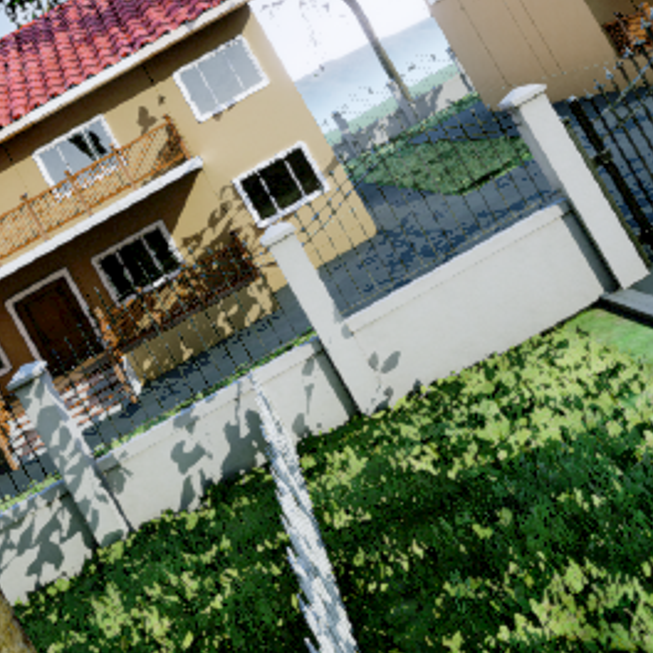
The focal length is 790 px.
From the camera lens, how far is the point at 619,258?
989 centimetres

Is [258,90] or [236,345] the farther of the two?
[258,90]

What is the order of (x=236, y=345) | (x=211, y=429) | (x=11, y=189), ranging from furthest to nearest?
(x=11, y=189), (x=236, y=345), (x=211, y=429)

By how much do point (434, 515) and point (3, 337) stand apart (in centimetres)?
1472

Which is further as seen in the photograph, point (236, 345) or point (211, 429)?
point (236, 345)

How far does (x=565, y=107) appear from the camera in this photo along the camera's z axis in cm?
2260

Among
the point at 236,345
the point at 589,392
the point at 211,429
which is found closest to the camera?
the point at 589,392

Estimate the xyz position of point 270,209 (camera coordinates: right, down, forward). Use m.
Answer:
(-1.42, -2.94, 19.41)

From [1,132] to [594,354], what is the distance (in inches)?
557

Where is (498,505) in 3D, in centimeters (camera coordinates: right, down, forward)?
(127, 130, 710)

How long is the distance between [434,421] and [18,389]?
4635 mm

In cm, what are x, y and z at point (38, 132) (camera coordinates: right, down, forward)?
(-707, -470, 1811)

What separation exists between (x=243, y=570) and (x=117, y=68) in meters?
13.5

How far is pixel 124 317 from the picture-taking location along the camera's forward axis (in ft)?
63.6

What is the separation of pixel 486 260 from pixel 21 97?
1337 cm

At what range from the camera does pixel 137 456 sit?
965cm

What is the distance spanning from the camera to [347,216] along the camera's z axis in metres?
19.7

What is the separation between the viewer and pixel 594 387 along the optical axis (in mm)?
8248

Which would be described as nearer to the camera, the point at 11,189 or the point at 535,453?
the point at 535,453

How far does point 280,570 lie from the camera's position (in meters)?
7.56

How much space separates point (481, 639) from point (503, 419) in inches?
111

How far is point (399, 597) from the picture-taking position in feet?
21.1

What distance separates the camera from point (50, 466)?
1550 cm
